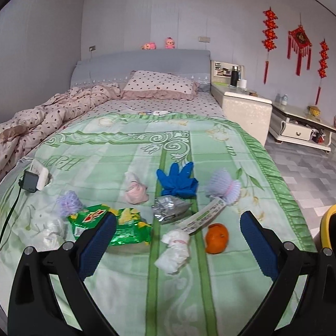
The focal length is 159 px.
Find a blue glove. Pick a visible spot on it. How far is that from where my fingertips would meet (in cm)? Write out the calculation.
Where the fingertips would meet: pixel (178, 209), depth ≈ 13.1 cm
Blue glove: pixel (177, 179), depth ≈ 39.2 cm
Forward = object depth - fingertip depth = 39.2 - 13.1 = 26.1 cm
Right of the fingertips ≈ -0.4 cm
Down from the fingertips ≈ -0.5 cm
Straight-line distance = √(forward² + right² + down²) = √(26.1² + (-0.4)² + (-0.5)²) = 26.1 cm
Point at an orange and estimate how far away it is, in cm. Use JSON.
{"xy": [217, 237], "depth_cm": 24.9}
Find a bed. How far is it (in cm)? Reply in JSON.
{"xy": [131, 145], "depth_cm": 58.0}
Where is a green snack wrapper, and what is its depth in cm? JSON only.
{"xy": [126, 227], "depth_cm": 23.6}
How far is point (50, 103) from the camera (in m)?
1.161
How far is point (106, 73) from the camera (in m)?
1.683
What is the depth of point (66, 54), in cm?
140.2
